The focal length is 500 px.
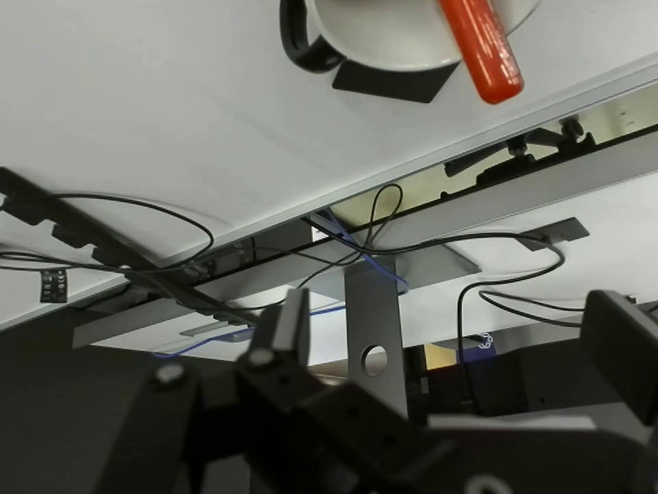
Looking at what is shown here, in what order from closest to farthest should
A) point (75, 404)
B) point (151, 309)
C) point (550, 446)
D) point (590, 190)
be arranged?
point (550, 446) < point (590, 190) < point (151, 309) < point (75, 404)

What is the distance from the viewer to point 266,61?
0.341 meters

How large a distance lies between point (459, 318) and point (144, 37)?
53.6cm

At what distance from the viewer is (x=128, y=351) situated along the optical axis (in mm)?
1197

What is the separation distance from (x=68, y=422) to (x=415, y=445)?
3.881 ft

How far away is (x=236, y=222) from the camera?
559 millimetres

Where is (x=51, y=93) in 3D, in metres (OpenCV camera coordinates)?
(-0.195, -0.108, 0.362)

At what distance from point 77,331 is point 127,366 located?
17.4 cm

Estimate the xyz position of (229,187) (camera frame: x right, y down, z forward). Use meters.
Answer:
(-0.097, -0.058, 0.493)

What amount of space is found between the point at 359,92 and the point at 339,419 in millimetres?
310

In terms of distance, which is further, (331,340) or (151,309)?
(331,340)

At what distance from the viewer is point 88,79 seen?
0.351 m

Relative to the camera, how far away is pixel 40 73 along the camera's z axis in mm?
344

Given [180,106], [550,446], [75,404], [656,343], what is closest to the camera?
[550,446]

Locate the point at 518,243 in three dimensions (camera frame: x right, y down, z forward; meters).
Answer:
(0.242, -0.004, 0.632)

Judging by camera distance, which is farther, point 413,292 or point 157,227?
point 413,292

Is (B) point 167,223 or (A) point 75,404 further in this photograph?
(A) point 75,404

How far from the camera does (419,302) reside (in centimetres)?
87.1

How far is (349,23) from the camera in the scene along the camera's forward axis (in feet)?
0.666

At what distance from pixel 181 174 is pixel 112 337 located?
63.5 cm

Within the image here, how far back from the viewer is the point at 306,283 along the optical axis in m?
0.731

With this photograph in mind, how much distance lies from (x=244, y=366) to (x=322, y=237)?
0.572 m

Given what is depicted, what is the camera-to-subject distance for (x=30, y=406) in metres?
1.029
